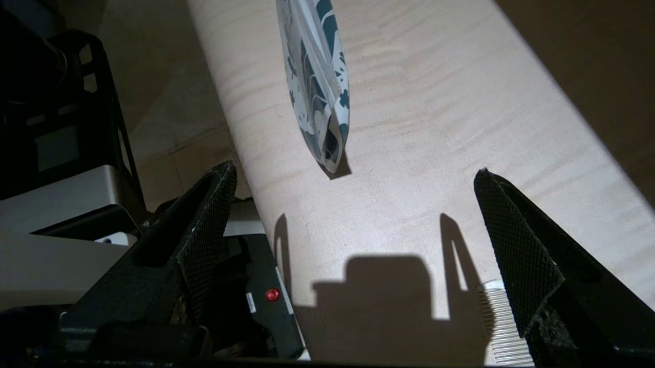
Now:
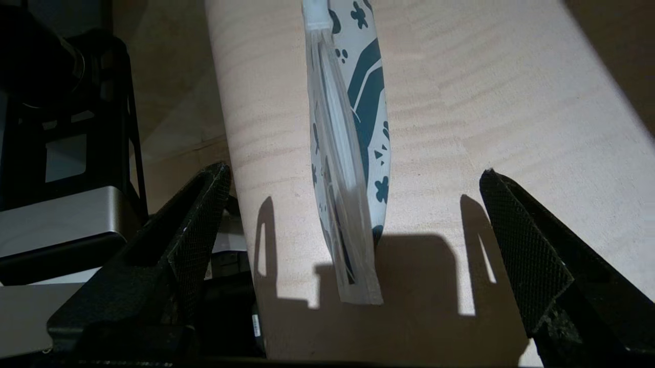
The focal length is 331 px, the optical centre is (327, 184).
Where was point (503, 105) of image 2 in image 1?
[427, 37]
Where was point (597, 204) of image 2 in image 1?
[498, 97]
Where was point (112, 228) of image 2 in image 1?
[113, 200]
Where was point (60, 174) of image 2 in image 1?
[52, 162]
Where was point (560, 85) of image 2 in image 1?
[467, 18]
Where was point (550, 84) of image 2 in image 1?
[460, 18]
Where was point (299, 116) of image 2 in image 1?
[274, 63]
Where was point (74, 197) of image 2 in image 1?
[72, 180]
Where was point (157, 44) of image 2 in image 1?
[119, 54]
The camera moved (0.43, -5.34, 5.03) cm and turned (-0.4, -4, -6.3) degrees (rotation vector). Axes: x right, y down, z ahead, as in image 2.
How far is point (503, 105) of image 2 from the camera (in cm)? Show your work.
Same point in image 1: (427, 37)
Lens distortion: small
With the camera's turn undone = (427, 37) rotated by (0.4, 4, 6.3) degrees = (469, 44)
Parallax in y = 44 - 105 = -61 px
Pixels from centre = 44 - 184 = -140 px
Depth = (focal length × move down - pixels from centre × move ahead) / parallax = (331 × (-5.34) - (-140) × 5.03) / (-61) = (-1767.54 - (-704.2)) / (-61) = -1063.34 / (-61) = 17.4 cm
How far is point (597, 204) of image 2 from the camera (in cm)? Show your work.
Same point in image 1: (498, 97)
Lens distortion: small
With the camera's turn undone = (498, 97) rotated by (0.4, 4, 6.3) degrees = (538, 112)
Parallax in y = 112 - 204 = -92 px
Pixels from centre = 112 - 184 = -72 px
Depth = (focal length × move down - pixels from centre × move ahead) / parallax = (331 × (-5.34) - (-72) × 5.03) / (-92) = (-1767.54 - (-362.16)) / (-92) = -1405.38 / (-92) = 15.3 cm
